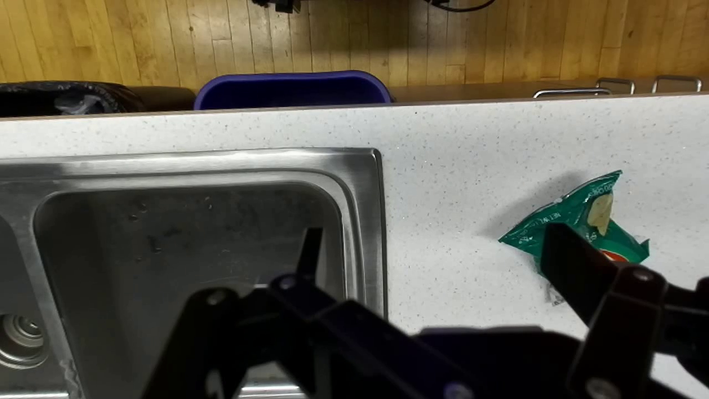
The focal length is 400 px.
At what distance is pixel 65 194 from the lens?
1.503 ft

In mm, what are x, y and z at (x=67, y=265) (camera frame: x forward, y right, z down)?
(516, -370, 90)

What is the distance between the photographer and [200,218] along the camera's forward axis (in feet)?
1.951

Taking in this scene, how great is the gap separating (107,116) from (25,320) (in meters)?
0.507

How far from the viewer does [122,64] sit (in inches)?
48.64

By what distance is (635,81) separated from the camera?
1.231 m

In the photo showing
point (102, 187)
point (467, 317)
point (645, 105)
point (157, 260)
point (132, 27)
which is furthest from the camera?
point (132, 27)

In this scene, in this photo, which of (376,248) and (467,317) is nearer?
(376,248)

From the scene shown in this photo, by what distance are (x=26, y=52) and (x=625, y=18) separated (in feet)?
5.881

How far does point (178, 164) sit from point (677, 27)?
1.447 metres

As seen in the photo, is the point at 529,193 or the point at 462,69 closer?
the point at 529,193

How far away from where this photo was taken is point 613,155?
43.7 centimetres

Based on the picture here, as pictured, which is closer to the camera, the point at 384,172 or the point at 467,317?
the point at 384,172

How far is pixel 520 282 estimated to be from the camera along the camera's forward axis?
1.596ft

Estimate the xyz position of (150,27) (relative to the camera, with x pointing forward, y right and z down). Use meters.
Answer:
(1.201, -0.617, -0.496)

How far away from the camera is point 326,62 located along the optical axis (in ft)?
4.059

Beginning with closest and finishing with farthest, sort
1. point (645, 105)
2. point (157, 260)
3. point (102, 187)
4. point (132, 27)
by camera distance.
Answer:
1. point (645, 105)
2. point (102, 187)
3. point (157, 260)
4. point (132, 27)

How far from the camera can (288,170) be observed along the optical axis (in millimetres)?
441

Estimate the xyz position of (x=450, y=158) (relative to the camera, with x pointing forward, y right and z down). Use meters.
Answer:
(0.438, 0.100, -0.039)

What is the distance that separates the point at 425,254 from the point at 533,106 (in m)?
0.199

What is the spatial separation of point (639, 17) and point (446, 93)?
1.976 ft

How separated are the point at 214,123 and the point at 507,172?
1.047 ft

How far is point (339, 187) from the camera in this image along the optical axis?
0.447 m
